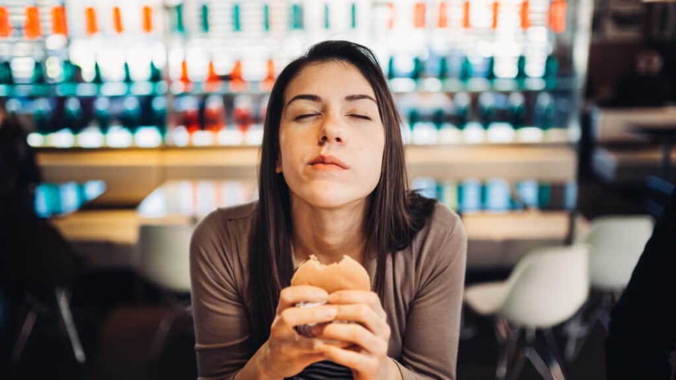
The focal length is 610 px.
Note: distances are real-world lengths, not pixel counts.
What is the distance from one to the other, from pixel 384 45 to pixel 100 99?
2.20 metres

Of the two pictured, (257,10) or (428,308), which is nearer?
(428,308)

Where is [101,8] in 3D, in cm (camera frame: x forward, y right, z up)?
(448, -175, 134)

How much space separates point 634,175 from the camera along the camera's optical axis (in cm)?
633

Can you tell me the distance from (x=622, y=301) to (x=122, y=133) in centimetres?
435

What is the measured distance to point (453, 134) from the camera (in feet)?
15.3

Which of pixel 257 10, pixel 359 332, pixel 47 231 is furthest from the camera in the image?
pixel 257 10

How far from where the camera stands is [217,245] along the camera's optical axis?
1.14m

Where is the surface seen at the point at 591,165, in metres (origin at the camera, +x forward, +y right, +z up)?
(7.10, 2.97, 0.28)

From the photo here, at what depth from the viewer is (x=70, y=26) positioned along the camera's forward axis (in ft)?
14.8

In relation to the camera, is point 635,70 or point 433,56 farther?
point 635,70

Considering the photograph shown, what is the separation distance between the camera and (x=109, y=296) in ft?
12.6

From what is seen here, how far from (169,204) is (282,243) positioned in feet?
7.53

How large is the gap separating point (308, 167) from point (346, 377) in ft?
1.24

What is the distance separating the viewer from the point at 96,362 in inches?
122

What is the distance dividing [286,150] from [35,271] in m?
2.31

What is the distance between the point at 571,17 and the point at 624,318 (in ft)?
13.5

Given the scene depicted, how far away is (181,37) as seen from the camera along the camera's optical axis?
451cm

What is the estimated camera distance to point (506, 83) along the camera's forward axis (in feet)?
15.1

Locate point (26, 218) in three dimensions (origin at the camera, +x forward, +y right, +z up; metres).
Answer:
(2.78, -1.43, -0.13)

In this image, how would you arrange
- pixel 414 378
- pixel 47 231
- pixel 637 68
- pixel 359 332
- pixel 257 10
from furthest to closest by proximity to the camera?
pixel 637 68, pixel 257 10, pixel 47 231, pixel 414 378, pixel 359 332

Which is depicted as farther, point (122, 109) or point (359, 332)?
point (122, 109)

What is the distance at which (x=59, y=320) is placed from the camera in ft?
11.4
